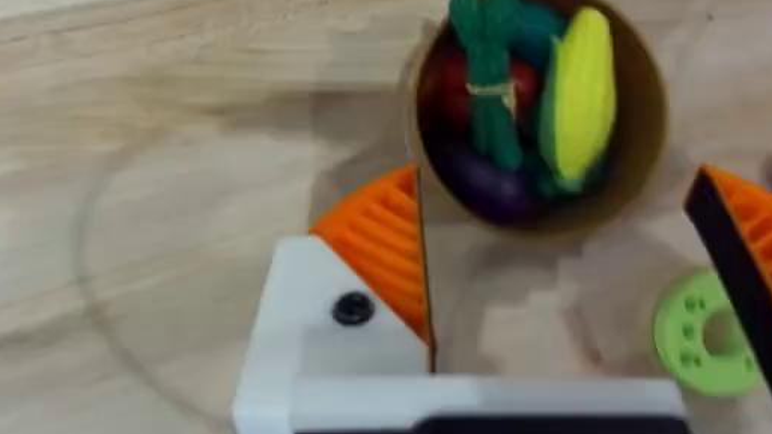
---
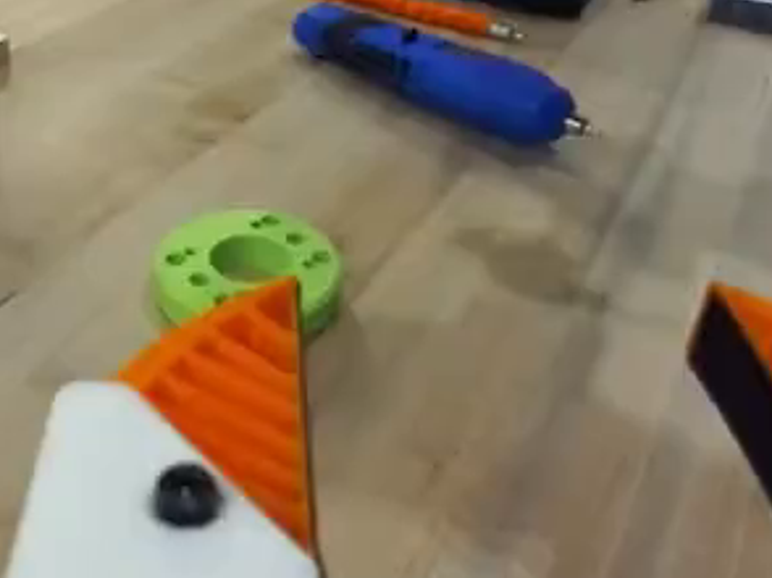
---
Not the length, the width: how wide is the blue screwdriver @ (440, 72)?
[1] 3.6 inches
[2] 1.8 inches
2
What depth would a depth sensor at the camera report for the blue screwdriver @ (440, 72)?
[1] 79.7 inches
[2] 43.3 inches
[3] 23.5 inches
3
